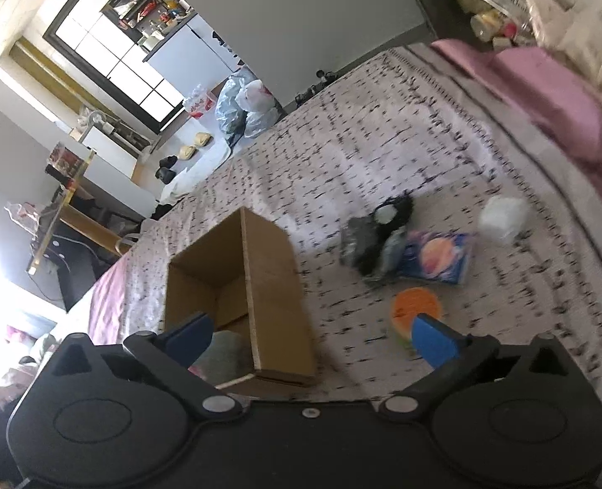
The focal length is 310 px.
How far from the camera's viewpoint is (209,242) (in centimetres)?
39.6

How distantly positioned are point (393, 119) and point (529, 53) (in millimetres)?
250

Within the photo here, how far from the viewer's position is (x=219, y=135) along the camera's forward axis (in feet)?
6.56

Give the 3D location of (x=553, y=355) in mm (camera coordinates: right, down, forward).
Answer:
(69, 31, 60)

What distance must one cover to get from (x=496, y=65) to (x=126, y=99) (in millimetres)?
3503

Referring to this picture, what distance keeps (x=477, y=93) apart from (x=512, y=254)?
0.25 metres

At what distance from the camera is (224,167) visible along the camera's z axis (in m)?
0.68

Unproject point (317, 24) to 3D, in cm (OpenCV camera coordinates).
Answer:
(6.9, -105.3, 122.2)

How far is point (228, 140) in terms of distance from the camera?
1813 mm

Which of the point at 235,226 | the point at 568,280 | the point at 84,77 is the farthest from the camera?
the point at 84,77

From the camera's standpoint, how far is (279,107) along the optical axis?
1.56m

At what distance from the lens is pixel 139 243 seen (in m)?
0.80

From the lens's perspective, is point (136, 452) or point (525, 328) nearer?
point (136, 452)

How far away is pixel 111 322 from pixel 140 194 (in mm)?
1468

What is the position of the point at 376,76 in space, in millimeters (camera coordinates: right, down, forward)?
(137, -311, 503)

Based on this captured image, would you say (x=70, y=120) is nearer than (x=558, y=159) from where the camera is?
No

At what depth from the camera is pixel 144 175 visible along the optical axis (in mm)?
2712

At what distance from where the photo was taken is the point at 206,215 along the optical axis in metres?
0.64

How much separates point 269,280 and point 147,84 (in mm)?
3371

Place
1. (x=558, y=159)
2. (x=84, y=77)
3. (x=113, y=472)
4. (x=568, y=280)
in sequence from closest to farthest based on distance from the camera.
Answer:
1. (x=113, y=472)
2. (x=568, y=280)
3. (x=558, y=159)
4. (x=84, y=77)

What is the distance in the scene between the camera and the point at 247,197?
1.891 ft

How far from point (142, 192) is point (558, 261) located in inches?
89.33

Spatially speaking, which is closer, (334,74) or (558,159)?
(558,159)
